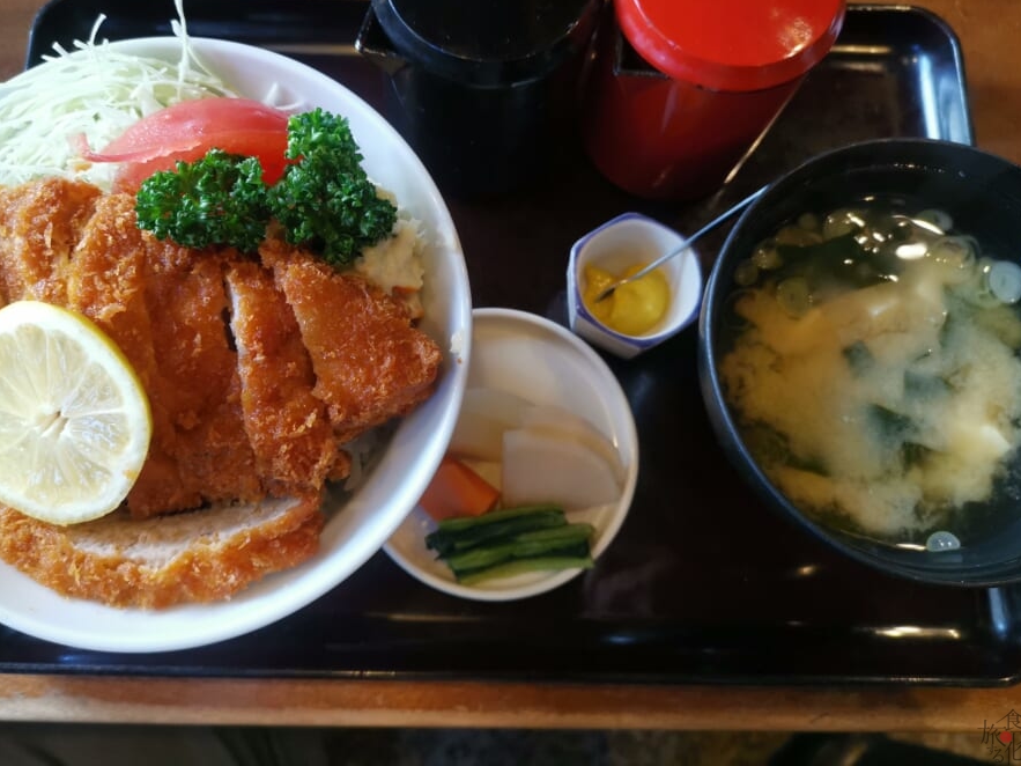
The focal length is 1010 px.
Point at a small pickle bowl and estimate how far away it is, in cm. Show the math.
Location: (544, 405)
Endpoints: (485, 599), (570, 333)
Apparent size = √((570 − 485)² + (599 − 333)²) = 279 px
Real size ≈ 9.0 cm
Distance from the camera = focal length × real size ÷ apparent size = 1010 × 9.0 ÷ 279 = 32.6 cm
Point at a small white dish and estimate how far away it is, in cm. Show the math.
Location: (541, 382)
Endpoints: (480, 598), (570, 332)
Apparent size = √((570 − 480)² + (598 − 332)²) = 281 px
Real size ≈ 9.3 cm
Distance from the camera = focal length × real size ÷ apparent size = 1010 × 9.3 ÷ 281 = 33.4 cm
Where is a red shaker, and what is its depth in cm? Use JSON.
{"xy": [705, 37], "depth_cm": 28.5}
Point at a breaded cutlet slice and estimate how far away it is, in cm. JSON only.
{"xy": [158, 552], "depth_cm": 27.4}
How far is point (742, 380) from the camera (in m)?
0.307
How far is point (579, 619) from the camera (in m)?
0.320
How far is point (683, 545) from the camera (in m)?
0.325
